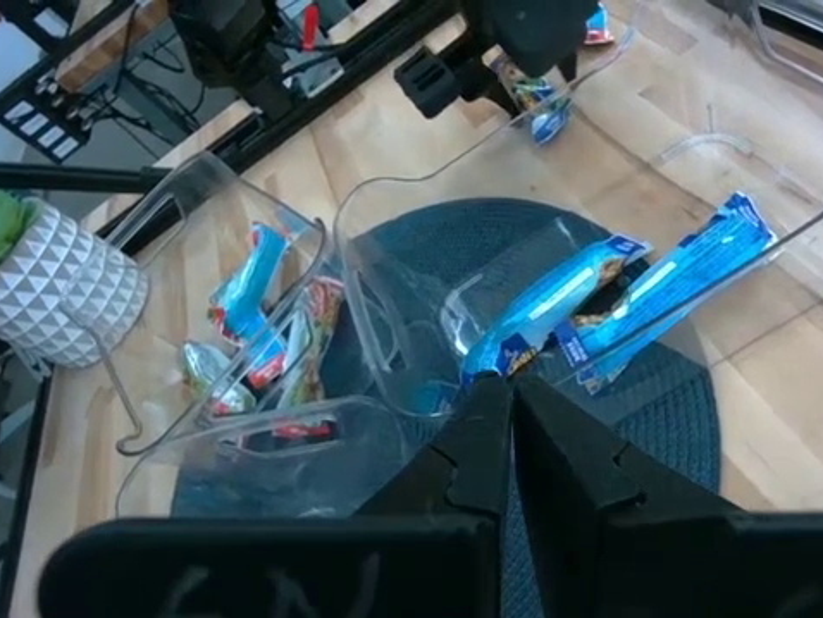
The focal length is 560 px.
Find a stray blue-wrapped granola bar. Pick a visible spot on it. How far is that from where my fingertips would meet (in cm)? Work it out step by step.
Where the fingertips would meet: at (520, 403), depth ≈ 10.9 cm
Stray blue-wrapped granola bar: at (713, 252), depth ≈ 29.6 cm
Ahead = object depth - fingertip depth = 29.6 - 10.9 = 18.7 cm
Right of the fingertips ≈ 12.0 cm
Down from the fingertips ≈ -4.8 cm
Straight-line distance = √(ahead² + right² + down²) = √(18.7² + 12.0² + (-4.8)²) = 22.7 cm
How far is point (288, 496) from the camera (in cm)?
36.3
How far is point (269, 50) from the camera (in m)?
0.593
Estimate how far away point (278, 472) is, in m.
0.375
